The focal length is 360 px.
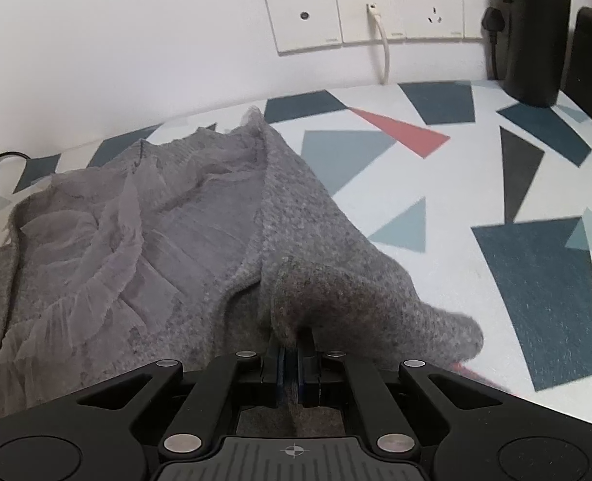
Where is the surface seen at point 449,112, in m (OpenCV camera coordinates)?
(0.184, -0.154, 0.386)

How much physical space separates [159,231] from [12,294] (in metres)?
0.19

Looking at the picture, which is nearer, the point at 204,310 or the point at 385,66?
the point at 204,310

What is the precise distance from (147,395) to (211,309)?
5.98 inches

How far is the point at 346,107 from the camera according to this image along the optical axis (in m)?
0.42

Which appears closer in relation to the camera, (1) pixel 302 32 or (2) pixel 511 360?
(2) pixel 511 360

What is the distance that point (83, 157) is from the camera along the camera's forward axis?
1.567 ft

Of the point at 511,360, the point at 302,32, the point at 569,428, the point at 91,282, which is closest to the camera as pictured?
the point at 569,428

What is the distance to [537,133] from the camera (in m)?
0.34

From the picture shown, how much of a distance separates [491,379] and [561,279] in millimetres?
105

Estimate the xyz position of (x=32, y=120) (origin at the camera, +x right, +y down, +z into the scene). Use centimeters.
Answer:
(-44.4, -20.9, 46.8)

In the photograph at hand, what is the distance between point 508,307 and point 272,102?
38.2cm

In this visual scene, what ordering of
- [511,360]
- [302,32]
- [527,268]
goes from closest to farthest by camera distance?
1. [511,360]
2. [527,268]
3. [302,32]

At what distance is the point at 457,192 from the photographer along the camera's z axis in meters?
0.30

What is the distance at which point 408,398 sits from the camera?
7.9cm

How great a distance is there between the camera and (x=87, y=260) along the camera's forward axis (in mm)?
291

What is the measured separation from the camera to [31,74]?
1.345ft

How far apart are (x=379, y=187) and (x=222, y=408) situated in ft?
0.91

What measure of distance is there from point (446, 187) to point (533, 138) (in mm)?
152

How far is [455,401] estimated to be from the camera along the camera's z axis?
0.07m

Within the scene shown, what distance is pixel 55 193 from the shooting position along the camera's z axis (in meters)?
0.38

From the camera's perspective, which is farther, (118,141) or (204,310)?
(118,141)

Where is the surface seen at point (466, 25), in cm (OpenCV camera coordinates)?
(23.3, -29.4, 38.9)
